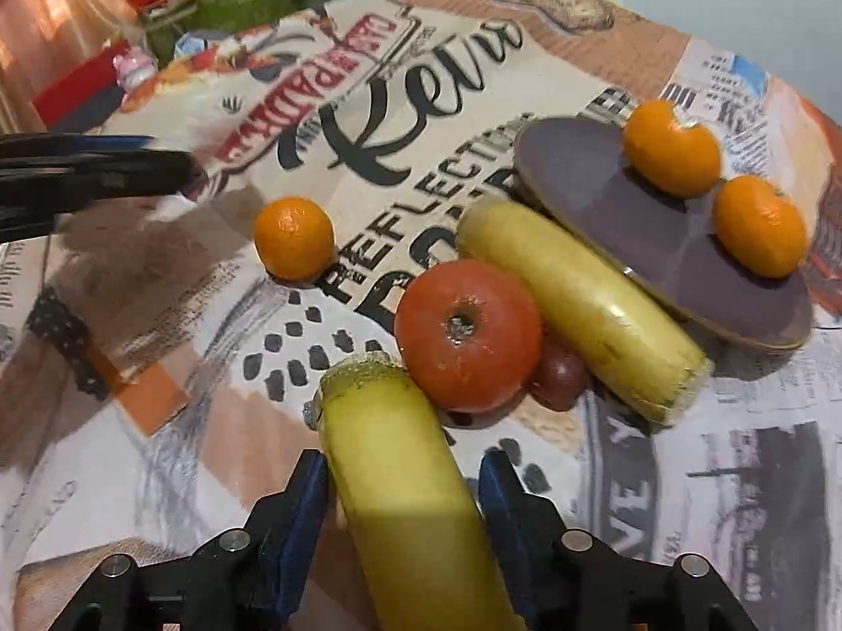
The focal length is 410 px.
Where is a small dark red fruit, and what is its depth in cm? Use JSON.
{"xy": [559, 379], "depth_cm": 13.5}
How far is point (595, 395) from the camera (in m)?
0.139
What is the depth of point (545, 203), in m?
0.153
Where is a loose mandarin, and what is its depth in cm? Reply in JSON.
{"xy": [294, 238], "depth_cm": 16.1}
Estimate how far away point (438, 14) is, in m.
0.315
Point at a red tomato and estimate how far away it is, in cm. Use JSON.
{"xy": [467, 335], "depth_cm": 11.5}
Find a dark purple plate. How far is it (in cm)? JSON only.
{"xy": [623, 202], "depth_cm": 19.4}
